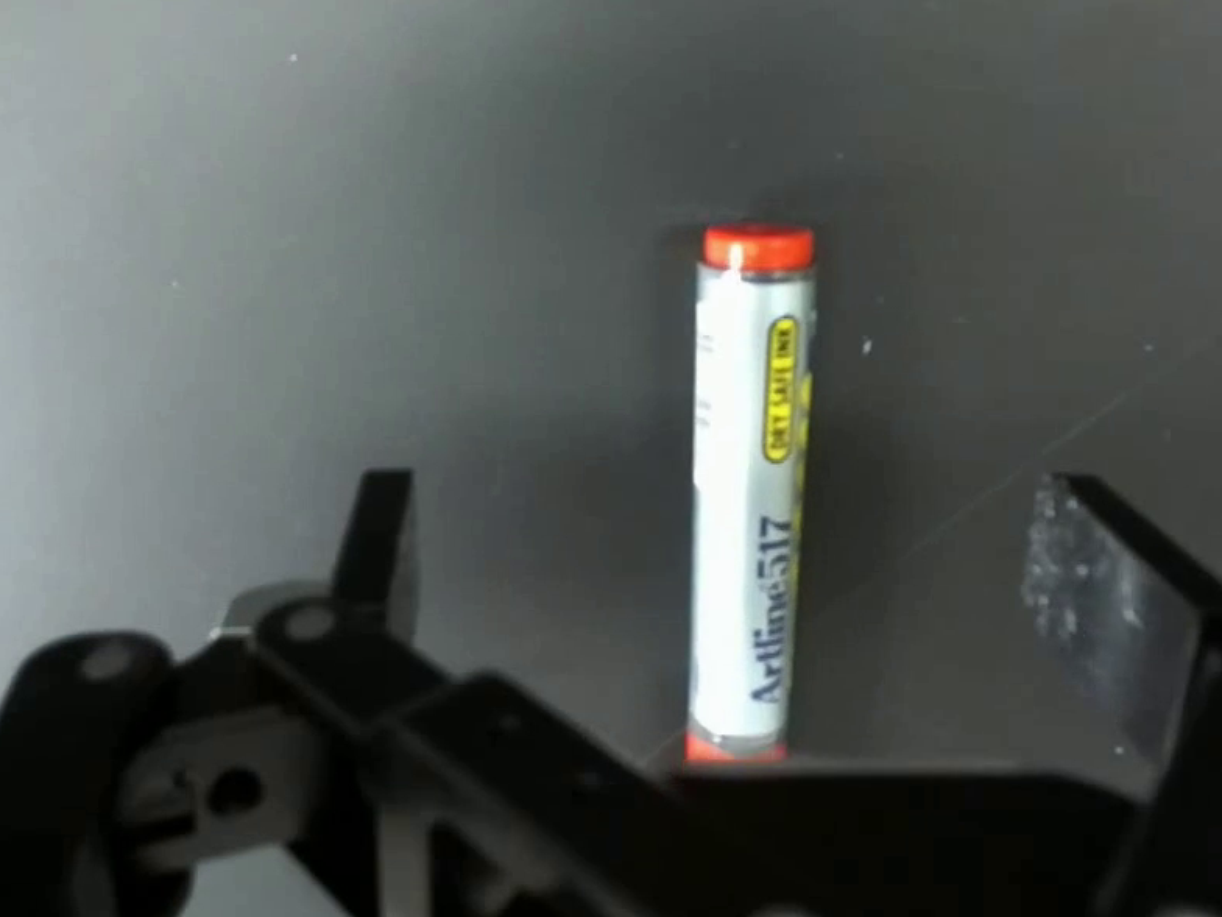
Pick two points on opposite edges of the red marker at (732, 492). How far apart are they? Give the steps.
Real size ≈ 1.8 cm
Opposite edges: (692, 490), (802, 496)
Size in pixels = sqrt((802 - 692)^2 + (496 - 490)^2) = 110 px
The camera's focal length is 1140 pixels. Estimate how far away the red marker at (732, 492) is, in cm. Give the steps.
Depth = focal length * real size / size in pixels = 1140 * 1.8 / 110 = 18.7 cm
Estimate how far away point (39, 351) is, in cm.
21.0
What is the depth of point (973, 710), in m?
0.220
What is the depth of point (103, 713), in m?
0.100
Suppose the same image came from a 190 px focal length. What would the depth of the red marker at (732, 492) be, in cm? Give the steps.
Depth = focal length * real size / size in pixels = 190 * 1.8 / 110 = 3.1 cm
